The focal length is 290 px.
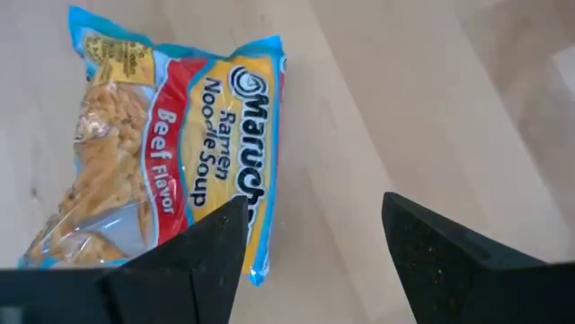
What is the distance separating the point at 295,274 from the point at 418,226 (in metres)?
0.105

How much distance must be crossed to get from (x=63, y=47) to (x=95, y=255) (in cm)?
14.4

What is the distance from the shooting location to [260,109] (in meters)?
0.150

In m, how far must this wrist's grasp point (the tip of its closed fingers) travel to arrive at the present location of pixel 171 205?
0.070

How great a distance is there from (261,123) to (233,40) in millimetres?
77

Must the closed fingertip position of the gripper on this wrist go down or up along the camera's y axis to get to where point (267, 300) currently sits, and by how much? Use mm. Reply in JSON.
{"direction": "down", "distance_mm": 60}

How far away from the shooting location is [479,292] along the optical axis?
0.060 meters

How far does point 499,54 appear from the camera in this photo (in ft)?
0.640

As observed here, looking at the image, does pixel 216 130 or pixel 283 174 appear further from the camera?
pixel 283 174

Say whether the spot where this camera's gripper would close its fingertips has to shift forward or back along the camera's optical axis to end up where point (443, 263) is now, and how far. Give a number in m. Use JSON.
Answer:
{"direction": "back", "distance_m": 0.038}

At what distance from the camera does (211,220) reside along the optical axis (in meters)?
0.082

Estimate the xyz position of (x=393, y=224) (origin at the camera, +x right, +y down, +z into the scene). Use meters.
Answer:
(0.035, 0.020, 0.096)

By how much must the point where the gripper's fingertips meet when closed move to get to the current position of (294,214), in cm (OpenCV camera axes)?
(-0.6, 1.3, 6.6)

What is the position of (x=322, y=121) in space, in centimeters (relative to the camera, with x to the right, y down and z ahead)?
(2.2, -2.6, 18.5)

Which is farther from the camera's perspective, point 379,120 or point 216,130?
point 379,120

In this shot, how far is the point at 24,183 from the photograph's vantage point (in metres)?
0.174

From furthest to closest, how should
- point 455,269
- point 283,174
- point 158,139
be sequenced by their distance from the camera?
point 283,174, point 158,139, point 455,269

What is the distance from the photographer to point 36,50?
0.188 m

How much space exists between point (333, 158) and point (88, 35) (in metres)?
0.145

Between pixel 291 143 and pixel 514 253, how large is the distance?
0.431 ft

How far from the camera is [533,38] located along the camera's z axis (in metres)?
0.198

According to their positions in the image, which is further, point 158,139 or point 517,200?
point 517,200

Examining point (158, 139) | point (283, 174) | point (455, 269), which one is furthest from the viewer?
point (283, 174)

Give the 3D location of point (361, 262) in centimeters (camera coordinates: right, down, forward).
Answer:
(4.4, 5.9, 17.2)

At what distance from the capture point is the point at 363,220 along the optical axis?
0.175m

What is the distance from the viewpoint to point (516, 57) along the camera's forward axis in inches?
7.68

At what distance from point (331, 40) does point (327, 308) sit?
166 millimetres
